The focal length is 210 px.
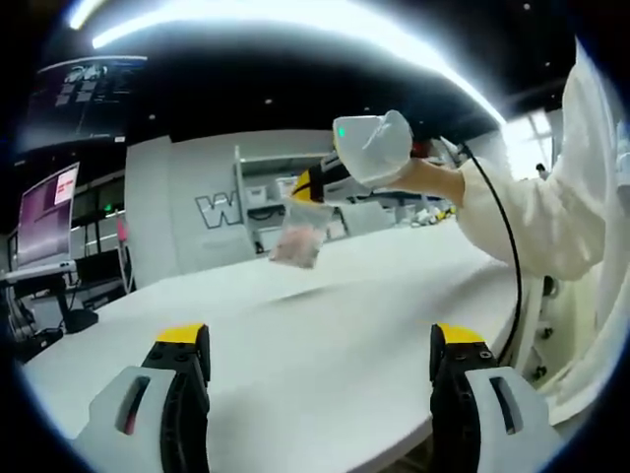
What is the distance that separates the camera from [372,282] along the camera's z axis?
0.314 metres

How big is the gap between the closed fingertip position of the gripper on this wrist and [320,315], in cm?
10.9

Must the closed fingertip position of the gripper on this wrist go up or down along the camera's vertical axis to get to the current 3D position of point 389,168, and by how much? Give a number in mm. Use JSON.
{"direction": "up", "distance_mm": 115}

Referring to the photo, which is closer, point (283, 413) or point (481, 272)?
point (283, 413)

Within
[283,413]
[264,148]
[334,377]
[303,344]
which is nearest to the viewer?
[283,413]

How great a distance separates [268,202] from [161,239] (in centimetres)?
149.0

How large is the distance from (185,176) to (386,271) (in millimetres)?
3040

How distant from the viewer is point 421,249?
0.469 metres

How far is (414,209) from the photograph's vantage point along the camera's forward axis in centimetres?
373.3

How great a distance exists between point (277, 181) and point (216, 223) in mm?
1047

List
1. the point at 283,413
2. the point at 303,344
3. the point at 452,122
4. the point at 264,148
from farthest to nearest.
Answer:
the point at 452,122 > the point at 264,148 > the point at 303,344 > the point at 283,413

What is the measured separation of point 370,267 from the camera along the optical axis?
0.422m

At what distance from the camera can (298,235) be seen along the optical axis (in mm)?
317

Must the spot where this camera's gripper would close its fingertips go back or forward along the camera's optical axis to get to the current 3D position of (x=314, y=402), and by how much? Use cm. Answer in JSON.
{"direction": "back", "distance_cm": 3.2}

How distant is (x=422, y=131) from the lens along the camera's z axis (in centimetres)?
404.9

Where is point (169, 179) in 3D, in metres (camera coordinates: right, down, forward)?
(-2.106, -0.811, 2.311)

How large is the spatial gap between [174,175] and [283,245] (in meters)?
2.991

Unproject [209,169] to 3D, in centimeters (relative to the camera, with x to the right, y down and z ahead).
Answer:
(-159.2, -97.5, 261.2)

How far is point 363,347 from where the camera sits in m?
0.145

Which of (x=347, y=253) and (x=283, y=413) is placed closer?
(x=283, y=413)

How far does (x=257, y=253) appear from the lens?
2.619 metres

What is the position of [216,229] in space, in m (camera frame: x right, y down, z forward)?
(-1.408, -0.115, 2.607)

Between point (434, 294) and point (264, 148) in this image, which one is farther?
point (264, 148)

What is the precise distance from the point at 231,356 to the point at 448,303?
215 millimetres

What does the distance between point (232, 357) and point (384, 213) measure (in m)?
1.820

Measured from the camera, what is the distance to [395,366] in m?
0.112

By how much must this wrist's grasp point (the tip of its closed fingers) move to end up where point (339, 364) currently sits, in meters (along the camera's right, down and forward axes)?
(0.017, 0.040, 0.005)
